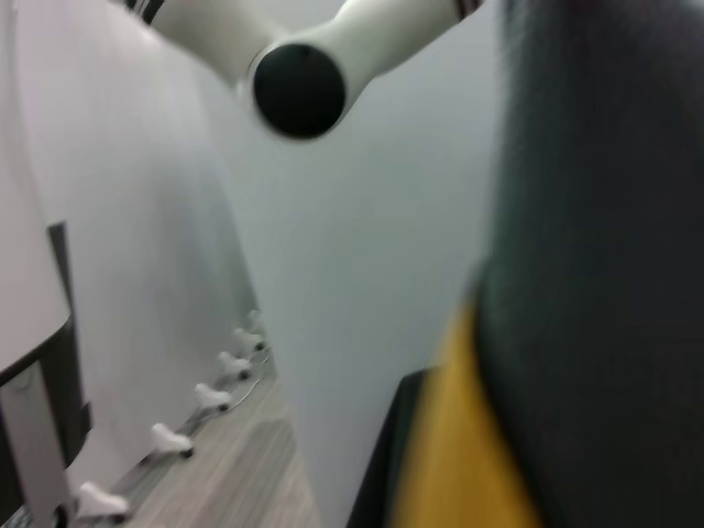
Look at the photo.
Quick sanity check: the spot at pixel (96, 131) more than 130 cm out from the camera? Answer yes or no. yes
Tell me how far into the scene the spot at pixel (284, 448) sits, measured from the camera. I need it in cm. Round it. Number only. 278
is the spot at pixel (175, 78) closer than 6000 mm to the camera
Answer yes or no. yes
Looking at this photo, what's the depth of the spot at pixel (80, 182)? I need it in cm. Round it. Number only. 280
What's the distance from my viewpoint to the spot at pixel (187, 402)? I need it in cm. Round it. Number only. 337
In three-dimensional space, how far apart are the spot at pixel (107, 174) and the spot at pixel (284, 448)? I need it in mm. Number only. 1421
